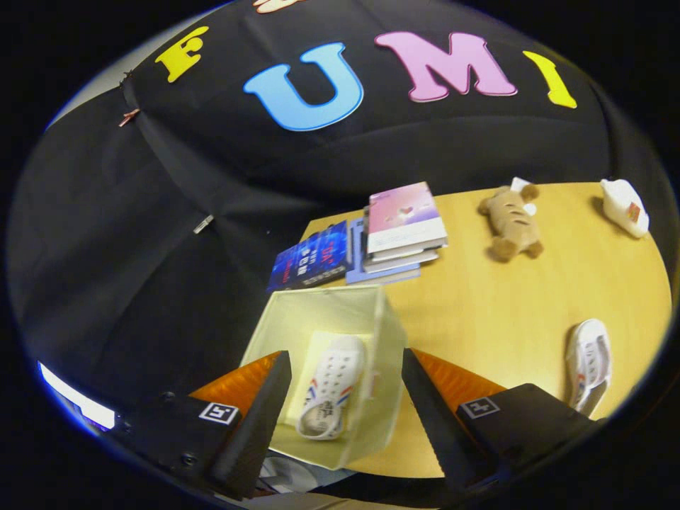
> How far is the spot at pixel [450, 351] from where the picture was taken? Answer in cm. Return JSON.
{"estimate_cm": 33.6}
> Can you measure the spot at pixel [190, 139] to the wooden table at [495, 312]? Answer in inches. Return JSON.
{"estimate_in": 43.9}
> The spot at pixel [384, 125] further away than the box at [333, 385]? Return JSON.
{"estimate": true}
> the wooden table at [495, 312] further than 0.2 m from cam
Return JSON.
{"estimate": true}
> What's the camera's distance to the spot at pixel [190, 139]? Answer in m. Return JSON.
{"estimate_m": 0.651}
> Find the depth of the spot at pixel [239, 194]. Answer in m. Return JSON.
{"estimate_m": 0.839}
